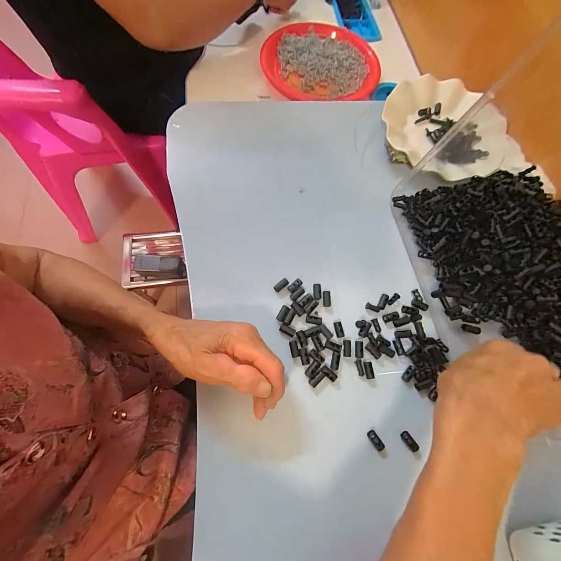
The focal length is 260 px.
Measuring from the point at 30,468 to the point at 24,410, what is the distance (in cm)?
3.7

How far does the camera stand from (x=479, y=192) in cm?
31.9

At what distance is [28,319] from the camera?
0.208 meters

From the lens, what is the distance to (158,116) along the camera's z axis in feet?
2.126

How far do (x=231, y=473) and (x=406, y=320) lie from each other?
248 millimetres

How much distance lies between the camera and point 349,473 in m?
0.255

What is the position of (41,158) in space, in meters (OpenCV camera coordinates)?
(-0.681, -0.349, 0.752)

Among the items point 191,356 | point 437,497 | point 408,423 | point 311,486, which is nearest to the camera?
point 437,497

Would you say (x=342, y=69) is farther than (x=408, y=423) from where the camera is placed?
Yes

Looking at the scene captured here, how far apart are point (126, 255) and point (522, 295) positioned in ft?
3.215

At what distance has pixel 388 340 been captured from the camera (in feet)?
0.992

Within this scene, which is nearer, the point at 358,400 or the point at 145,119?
the point at 358,400

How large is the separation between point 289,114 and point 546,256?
36.1 cm

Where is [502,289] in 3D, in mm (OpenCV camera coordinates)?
(261, 11, 309)

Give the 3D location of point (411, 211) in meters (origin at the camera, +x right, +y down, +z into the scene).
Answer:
(0.169, -0.089, 0.340)

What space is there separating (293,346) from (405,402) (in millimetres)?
135

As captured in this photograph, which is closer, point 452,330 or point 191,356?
point 191,356

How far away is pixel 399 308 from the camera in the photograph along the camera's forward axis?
316 mm

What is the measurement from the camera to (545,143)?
0.411 metres

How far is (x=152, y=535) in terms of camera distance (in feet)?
1.112

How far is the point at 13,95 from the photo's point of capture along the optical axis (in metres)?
0.531

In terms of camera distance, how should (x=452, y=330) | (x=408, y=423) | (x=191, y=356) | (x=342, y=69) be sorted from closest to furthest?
(x=191, y=356)
(x=408, y=423)
(x=452, y=330)
(x=342, y=69)

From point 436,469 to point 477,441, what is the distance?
0.111 ft
